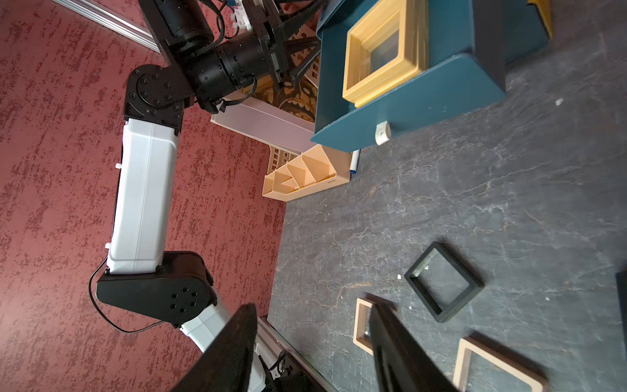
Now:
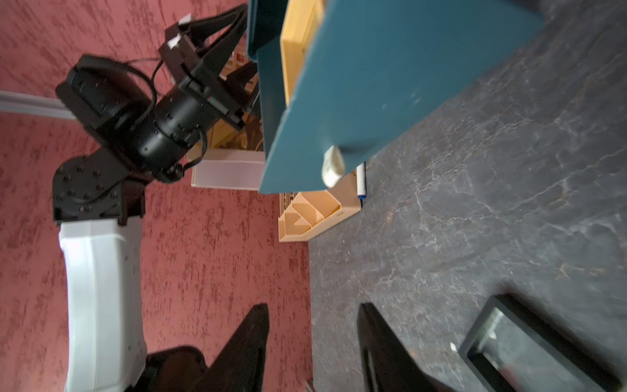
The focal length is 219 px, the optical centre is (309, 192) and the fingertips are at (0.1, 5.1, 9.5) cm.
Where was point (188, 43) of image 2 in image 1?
[274, 5]
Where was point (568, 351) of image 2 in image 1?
[464, 272]
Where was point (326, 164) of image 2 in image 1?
[379, 131]
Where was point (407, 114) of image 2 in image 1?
[437, 116]
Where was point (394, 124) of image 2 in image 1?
[428, 119]
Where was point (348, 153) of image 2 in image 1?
[392, 128]
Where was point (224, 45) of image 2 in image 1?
[300, 18]
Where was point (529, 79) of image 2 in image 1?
[489, 119]
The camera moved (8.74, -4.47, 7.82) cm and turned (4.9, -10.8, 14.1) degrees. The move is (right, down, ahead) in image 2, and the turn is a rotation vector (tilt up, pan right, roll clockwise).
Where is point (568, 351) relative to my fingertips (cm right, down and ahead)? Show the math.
Match in image 1: (464, 272)
Lens distortion: small
Without the rotation = (464, 272) rotated by (-4.9, 10.8, -14.1) degrees = (565, 256)
Shift in y = 256 - 351 = -95 px
Pixels from centre = 256 - 192 = 64 px
Depth = (focal length * move down - pixels from centre * move ahead) / shift = (219 * (-4.47) - 64 * 7.82) / (-95) = (-978.93 - 500.48) / (-95) = -1479.41 / (-95) = 15.6 cm
Right of the camera: about 18.5 cm
Down from the camera: about 10.6 cm
From the fingertips = (right, down, depth) - fingertips = (18.5, 10.6, 15.6) - (0.1, 5.1, 9.5) = (18.4, 5.5, 6.1) cm
If I closed now, would that point be between the fingertips? no
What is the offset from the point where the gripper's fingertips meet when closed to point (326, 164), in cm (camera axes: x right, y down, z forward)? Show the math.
Match in image 1: (379, 131)
Lens distortion: small
Without the rotation = (379, 131) rotated by (-4.9, 10.8, -14.1) degrees = (409, 126)
Shift in x = 409 - 326 = 83 px
Pixels from centre = 409 - 309 = 100 px
Depth = (focal length * move right - pixels from centre * move ahead) / shift = (219 * 8.74 - 100 * 7.82) / 83 = (1914.06 - 782) / 83 = 1132.06 / 83 = 13.6 cm
Right of the camera = (x - centre x) * depth / focal length = (326 - 309) * 13.6 / 219 = 1.1 cm
Down from the camera = (y - centre y) * depth / focal length = (164 - 192) * 13.6 / 219 = -1.7 cm
From the fingertips = (right, down, depth) - fingertips = (1.1, -1.7, 13.6) - (0.1, 5.1, 9.5) = (1.0, -6.8, 4.1) cm
If I closed now, would that point be between the fingertips? no
